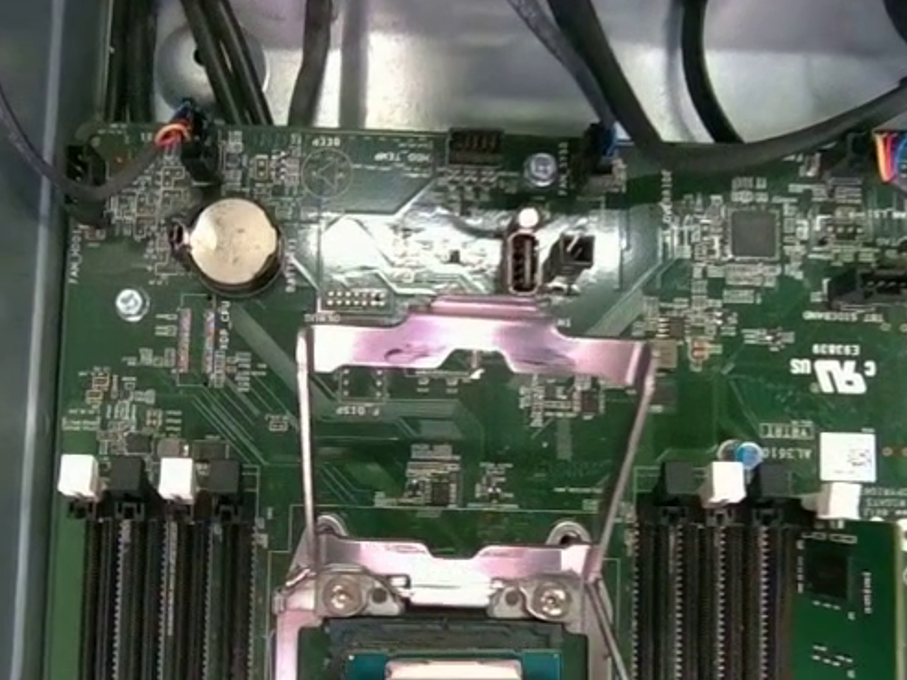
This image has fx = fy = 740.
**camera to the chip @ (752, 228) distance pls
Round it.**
17 centimetres

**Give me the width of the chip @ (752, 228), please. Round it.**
1 centimetre

